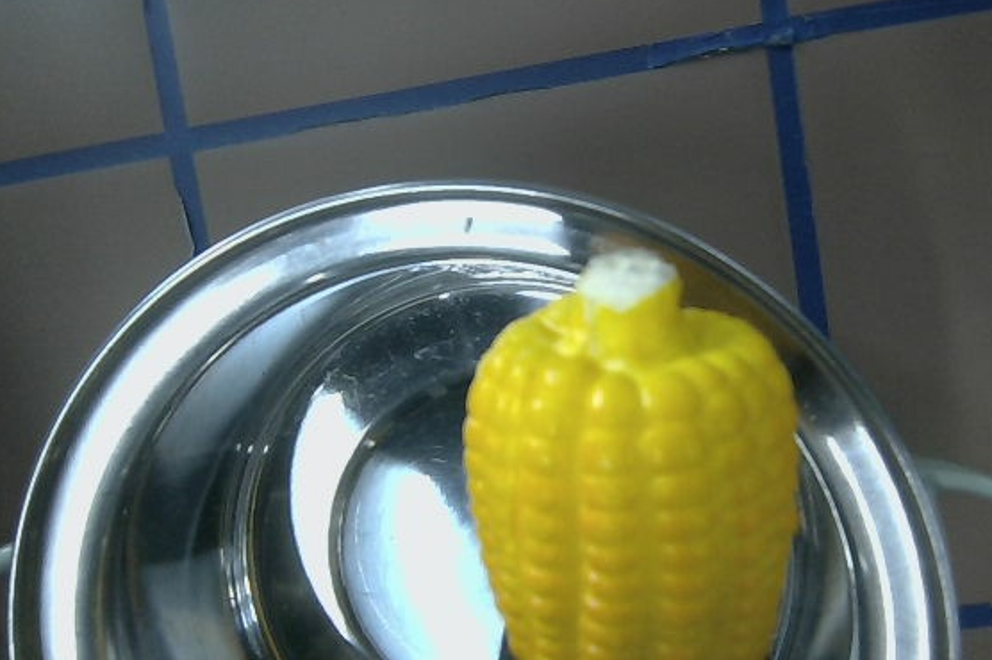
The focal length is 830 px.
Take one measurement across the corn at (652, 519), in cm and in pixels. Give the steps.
Real size ≈ 4.7 cm
Opposite edges: (475, 519), (796, 519)
Size in pixels = 796 - 475 = 321 px
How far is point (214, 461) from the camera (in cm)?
26.8
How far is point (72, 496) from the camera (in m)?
0.22
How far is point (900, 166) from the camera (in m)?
0.32
